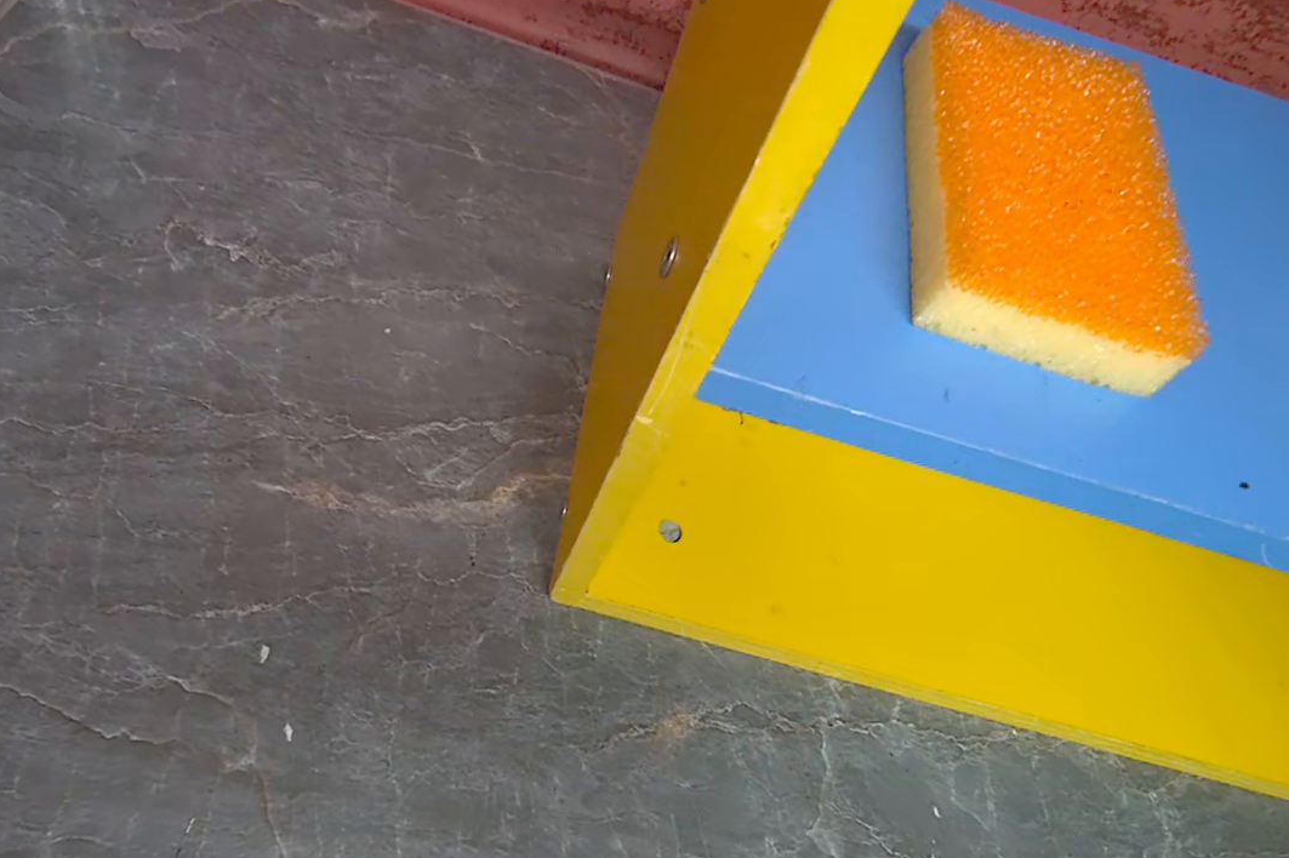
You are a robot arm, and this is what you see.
width (the orange-topped sponge at (x=1053, y=274)) (meters)	0.073
